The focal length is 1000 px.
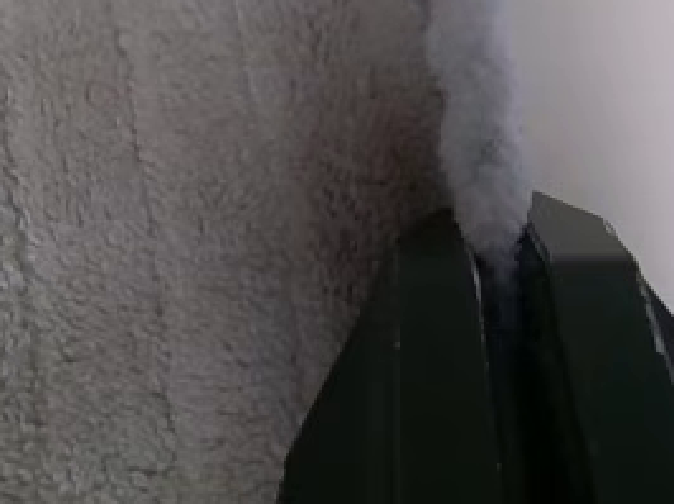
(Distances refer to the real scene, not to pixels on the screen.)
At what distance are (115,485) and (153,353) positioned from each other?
11mm

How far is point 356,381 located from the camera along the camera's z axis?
70 mm

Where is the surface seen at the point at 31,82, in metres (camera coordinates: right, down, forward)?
(-0.028, -0.016, 0.092)

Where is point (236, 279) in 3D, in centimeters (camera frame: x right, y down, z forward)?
(-0.9, 0.2, 9.2)

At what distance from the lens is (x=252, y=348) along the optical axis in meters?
0.09

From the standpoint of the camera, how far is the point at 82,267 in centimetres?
8.9

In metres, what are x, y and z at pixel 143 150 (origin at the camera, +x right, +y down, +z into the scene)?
(-0.018, -0.009, 0.093)

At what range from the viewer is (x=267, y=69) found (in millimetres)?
97

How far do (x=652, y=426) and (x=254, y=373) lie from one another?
3.9cm

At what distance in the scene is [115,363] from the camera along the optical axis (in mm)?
88

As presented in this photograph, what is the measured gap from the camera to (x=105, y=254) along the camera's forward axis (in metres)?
0.09

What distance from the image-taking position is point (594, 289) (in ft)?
0.23

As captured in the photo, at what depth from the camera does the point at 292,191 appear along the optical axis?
0.10 meters

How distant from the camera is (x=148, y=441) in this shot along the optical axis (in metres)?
0.09

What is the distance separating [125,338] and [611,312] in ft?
0.14

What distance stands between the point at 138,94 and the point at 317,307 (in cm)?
2.6
